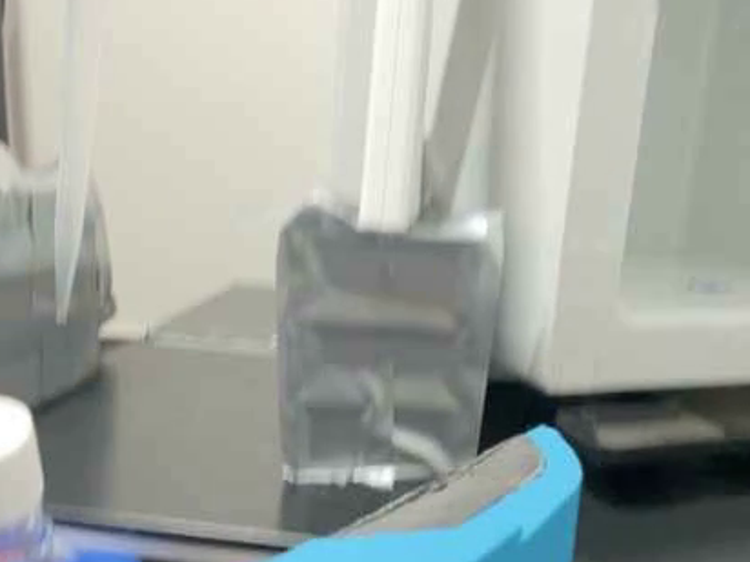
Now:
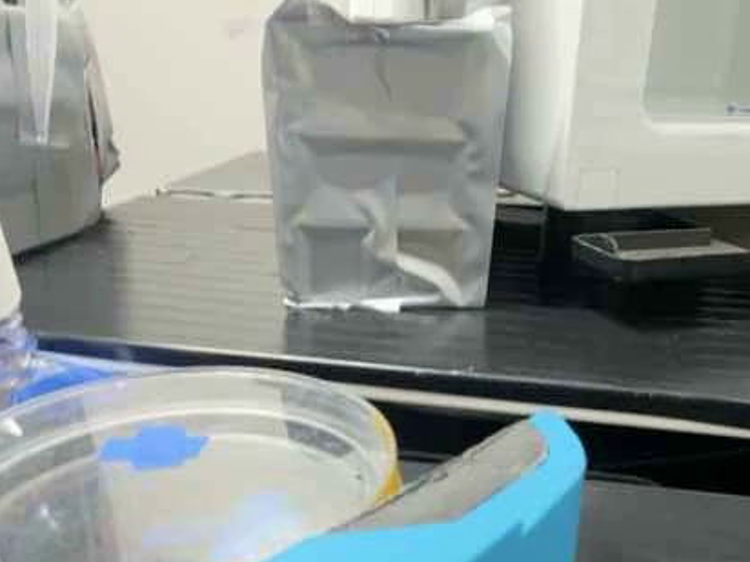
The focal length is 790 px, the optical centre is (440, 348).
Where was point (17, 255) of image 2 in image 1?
hidden
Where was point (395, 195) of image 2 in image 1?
[393, 377]
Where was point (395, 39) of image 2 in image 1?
[399, 244]
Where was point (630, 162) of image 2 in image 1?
[606, 349]
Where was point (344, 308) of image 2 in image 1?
[341, 481]
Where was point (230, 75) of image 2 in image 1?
[214, 202]
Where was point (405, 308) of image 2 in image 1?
[398, 482]
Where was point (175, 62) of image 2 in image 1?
[162, 189]
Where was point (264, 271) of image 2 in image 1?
[262, 434]
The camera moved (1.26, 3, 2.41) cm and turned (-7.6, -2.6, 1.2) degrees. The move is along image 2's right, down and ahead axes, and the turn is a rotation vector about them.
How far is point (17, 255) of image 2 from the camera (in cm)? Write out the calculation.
Same point in image 1: hidden, so can't triangulate
Depth by eye ≈ 40.8 cm
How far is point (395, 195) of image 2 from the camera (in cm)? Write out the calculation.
Same point in image 1: (393, 377)
Lens distortion: small
Without the rotation = (393, 377) rotated by (7.6, 2.6, -1.2) degrees = (428, 273)
Shift in y = 273 - 195 = 78 px
Pixels from centre = 273 - 348 = -75 px
Depth = (focal length × move down - pixels from centre × move ahead) / shift = (790 × 3 - (-75) × 2.41) / 78 = (2370 - (-180.75)) / 78 = 2550.75 / 78 = 32.7 cm
